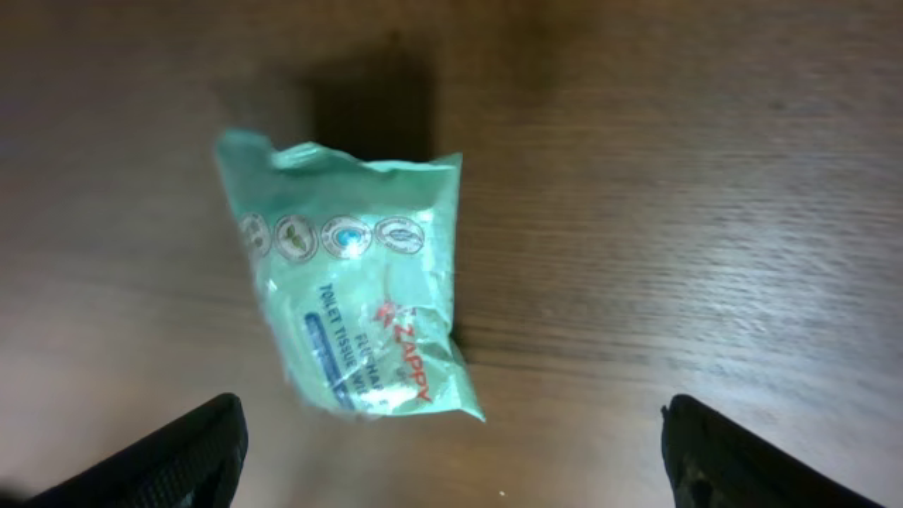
**Give the sideways, vertical and forward/back distances from the fingertips to the green wipes sachet. I need it in cm.**
2.6 cm to the left; 3.1 cm up; 3.7 cm forward

